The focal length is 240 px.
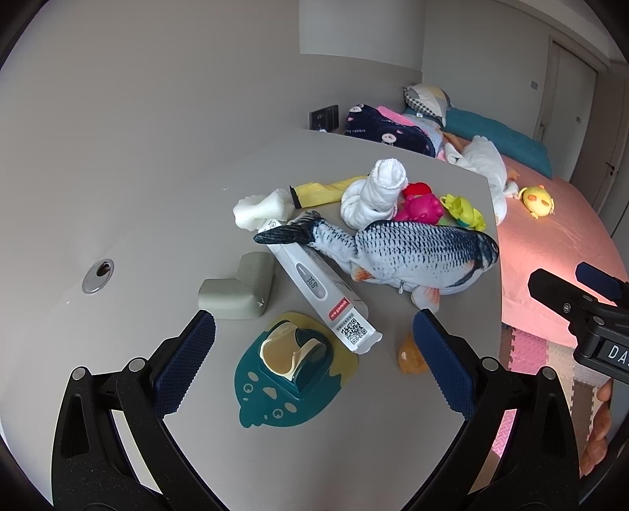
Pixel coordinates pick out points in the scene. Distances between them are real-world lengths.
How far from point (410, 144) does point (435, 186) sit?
13.18 inches

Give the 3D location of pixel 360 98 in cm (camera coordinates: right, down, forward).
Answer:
(18.5, -63.2, 85.8)

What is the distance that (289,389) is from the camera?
160 millimetres

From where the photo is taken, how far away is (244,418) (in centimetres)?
14.4

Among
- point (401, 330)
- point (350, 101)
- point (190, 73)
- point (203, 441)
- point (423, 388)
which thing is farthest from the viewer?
point (350, 101)

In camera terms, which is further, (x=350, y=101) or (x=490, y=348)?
(x=350, y=101)

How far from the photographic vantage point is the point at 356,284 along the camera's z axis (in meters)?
0.234

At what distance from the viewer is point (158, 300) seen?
0.216 m

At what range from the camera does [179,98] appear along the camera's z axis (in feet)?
0.924

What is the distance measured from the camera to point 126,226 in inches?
11.44

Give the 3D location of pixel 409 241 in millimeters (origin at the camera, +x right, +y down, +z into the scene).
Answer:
(85, -8, 209)

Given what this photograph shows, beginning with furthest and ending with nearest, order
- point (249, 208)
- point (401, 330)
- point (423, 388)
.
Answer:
point (249, 208) → point (401, 330) → point (423, 388)

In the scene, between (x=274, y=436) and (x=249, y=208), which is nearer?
(x=274, y=436)

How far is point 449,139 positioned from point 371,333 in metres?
1.774

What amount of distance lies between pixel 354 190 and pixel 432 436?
0.264 m

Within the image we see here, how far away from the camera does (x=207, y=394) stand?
6.06 inches

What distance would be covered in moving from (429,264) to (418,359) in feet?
0.271

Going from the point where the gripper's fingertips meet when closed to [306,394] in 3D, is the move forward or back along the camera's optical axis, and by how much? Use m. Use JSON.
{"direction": "forward", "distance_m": 0.028}

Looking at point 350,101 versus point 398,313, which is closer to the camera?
point 398,313

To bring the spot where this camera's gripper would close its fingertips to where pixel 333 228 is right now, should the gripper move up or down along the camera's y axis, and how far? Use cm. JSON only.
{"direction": "up", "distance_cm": 5.6}

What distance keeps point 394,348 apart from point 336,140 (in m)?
0.489

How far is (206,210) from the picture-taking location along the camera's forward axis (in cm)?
33.0

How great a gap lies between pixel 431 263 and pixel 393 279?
38mm

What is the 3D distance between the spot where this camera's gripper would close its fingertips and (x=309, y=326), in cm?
7.7

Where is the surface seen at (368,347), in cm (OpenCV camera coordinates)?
(4.1, 7.6, 17.7)

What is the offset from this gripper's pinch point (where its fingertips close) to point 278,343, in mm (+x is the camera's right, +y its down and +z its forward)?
(-25, 28, 24)

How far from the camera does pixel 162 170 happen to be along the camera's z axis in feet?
1.037
